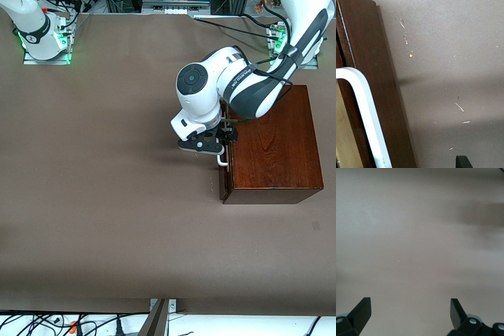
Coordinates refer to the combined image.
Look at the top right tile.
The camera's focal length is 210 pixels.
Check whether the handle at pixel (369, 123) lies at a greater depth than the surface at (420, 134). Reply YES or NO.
NO
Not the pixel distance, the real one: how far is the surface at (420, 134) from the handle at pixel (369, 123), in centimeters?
around 17.5 cm
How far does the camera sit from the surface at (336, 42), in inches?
around 7.4 in
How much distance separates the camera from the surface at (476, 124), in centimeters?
around 29.7 cm
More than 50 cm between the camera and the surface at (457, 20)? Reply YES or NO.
NO
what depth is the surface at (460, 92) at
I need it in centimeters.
around 29.2 cm
